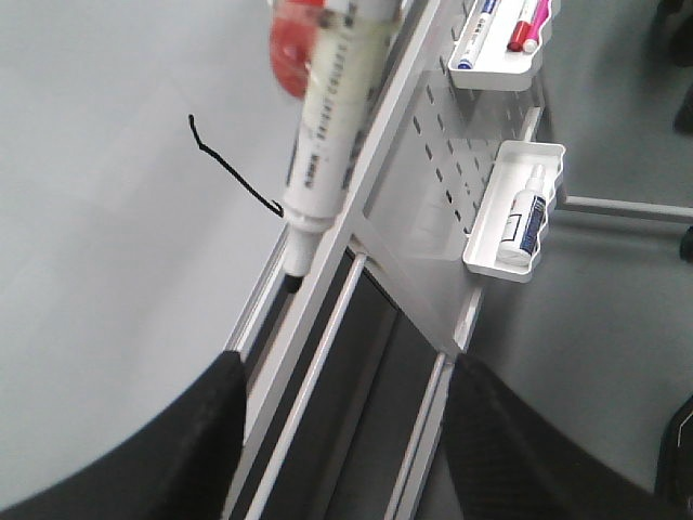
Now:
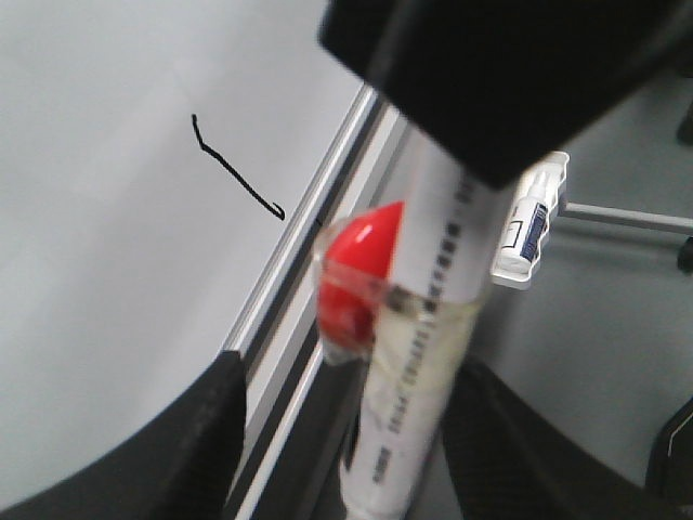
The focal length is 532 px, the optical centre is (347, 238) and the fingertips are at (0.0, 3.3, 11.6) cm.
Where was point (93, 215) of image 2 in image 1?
[97, 220]
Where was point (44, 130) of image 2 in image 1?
[48, 138]
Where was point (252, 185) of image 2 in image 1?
[251, 184]
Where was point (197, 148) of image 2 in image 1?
[196, 149]
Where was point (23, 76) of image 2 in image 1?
[26, 85]
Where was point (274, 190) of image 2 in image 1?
[272, 187]
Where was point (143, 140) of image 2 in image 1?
[143, 143]
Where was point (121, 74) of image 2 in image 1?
[120, 80]
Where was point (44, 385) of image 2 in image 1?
[55, 389]
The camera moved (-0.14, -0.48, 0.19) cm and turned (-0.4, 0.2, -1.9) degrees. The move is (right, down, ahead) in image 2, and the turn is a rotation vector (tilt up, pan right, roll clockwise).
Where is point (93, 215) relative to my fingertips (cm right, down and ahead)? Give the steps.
In image 1: (97, 220)
Lens distortion: small
With the camera's turn undone = (97, 220) rotated by (0.4, -0.2, 1.9) degrees = (95, 208)
Shift in y = 208 - 215 = -7 px, too small to triangulate
Estimated depth ≈ 23.9 cm
Right of the camera = (x - centre x) * depth / focal length = (93 - 347) * 23.9 / 532 = -11.4 cm
Down from the camera = (y - centre y) * depth / focal length = (215 - 238) * 23.9 / 532 = -1.0 cm
From the fingertips = (right, down, depth) - fingertips = (-11.4, -1.0, 23.9) - (0.0, 3.3, 11.6) = (-11.4, -4.3, 12.3) cm
Between the fingers? no
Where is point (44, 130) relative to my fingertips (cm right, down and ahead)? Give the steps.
In image 1: (48, 138)
Lens distortion: small
With the camera's turn undone = (48, 138) rotated by (0.4, -0.2, 1.9) degrees = (49, 124)
Shift in y = 124 - 130 = -6 px, too small to triangulate
Estimated depth ≈ 21.6 cm
Right of the camera ≈ -12.1 cm
Down from the camera ≈ -4.3 cm
From the fingertips = (right, down, depth) - fingertips = (-12.1, -4.3, 21.6) - (0.0, 3.3, 11.6) = (-12.1, -7.6, 10.0) cm
Between the fingers? no
